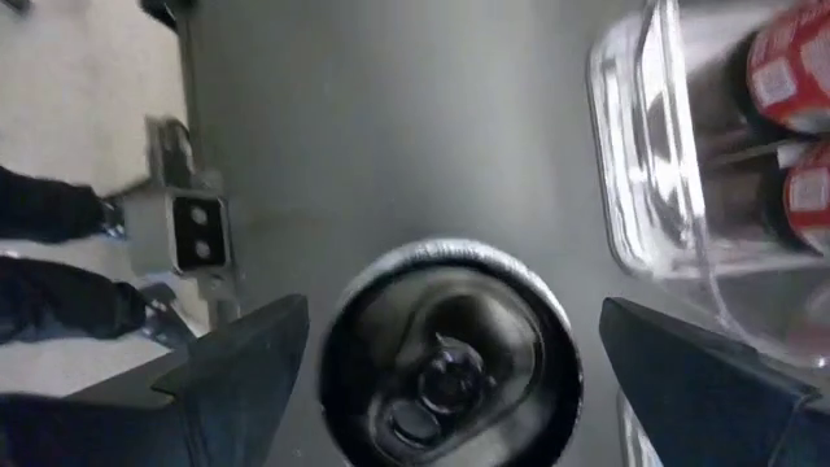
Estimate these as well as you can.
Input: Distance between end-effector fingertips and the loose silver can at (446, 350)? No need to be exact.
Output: Approximately 1 in.
